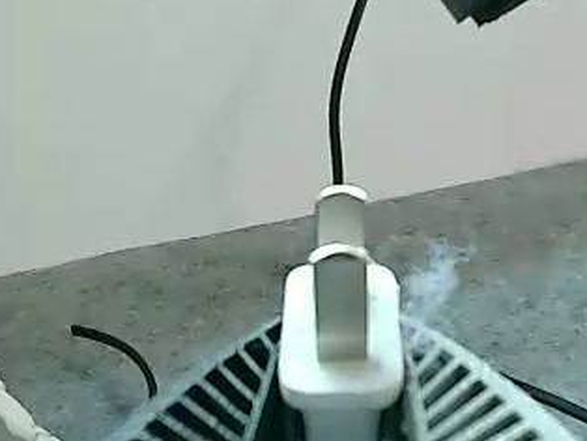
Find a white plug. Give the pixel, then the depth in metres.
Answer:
(343, 305), 0.109 metres

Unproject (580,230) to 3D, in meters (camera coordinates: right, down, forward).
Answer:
(0.183, 0.007, 0.527)

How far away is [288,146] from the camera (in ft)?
1.664

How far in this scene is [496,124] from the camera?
22.77 inches

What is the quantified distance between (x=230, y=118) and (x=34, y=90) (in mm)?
106

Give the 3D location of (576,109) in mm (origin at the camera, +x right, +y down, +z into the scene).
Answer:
(208, -82, 605)

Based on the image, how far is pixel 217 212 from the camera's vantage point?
0.509m

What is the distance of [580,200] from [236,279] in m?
0.253

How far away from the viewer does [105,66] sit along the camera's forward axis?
436mm

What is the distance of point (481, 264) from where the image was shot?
48.3cm

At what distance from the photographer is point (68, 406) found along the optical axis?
371 mm

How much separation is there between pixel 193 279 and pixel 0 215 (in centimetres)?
10.4

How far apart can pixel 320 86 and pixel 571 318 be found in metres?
0.195

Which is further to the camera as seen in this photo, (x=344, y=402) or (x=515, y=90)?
(x=515, y=90)

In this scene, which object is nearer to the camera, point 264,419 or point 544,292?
point 264,419

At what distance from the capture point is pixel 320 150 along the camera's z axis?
51.9 centimetres

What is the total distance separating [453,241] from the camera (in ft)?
1.675

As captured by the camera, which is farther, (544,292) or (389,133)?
(389,133)
